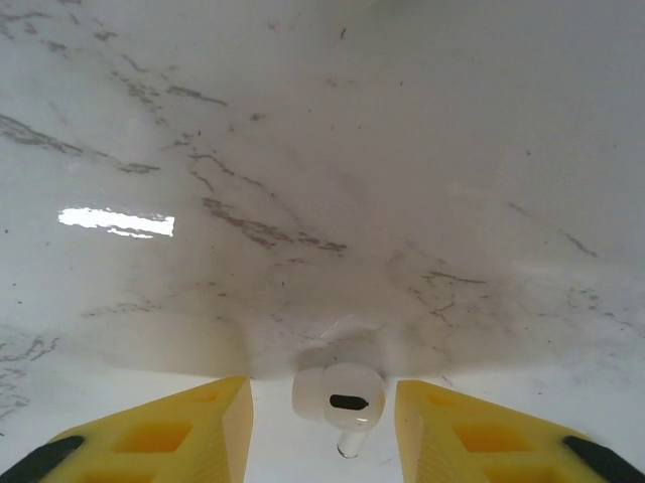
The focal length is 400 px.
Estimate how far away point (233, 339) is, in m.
0.093
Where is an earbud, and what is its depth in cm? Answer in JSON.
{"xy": [341, 394], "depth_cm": 9.1}
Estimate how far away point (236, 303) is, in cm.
8.8
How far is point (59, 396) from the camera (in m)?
0.101
